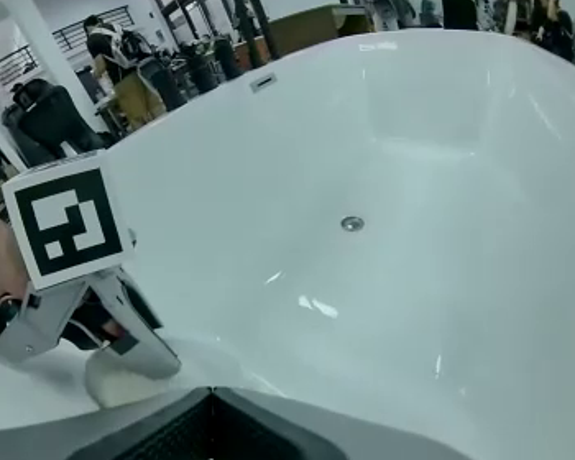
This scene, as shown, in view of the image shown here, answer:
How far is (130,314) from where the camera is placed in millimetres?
147

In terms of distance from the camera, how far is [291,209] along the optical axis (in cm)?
68.6

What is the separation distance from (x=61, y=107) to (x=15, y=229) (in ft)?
6.24

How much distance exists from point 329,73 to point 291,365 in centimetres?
88.3

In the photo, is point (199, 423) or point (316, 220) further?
point (316, 220)

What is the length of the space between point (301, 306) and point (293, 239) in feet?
0.65

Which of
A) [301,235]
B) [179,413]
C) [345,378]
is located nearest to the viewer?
[179,413]

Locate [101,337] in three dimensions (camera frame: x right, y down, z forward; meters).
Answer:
(-0.131, 0.076, 0.134)

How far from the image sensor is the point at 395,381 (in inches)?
15.60

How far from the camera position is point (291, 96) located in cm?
67.3

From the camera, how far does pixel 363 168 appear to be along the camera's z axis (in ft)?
3.05

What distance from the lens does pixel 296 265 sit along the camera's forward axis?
64.8 cm

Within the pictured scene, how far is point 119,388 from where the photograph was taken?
14.6cm

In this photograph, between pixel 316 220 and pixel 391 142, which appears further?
pixel 391 142

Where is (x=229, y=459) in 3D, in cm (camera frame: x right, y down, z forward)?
(-1.8, 9.2, 7.4)

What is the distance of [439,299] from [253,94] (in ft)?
2.00

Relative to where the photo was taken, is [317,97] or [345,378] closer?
[345,378]

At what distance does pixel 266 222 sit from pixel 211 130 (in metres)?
0.25

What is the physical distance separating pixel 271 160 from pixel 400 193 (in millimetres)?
433

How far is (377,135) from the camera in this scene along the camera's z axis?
1057mm

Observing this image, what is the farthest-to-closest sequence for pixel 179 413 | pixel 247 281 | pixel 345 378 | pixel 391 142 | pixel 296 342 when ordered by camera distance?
pixel 391 142 > pixel 247 281 > pixel 296 342 > pixel 345 378 > pixel 179 413

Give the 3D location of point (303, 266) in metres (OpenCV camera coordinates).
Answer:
(0.041, 0.093, 0.641)

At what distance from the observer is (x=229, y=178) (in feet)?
1.72
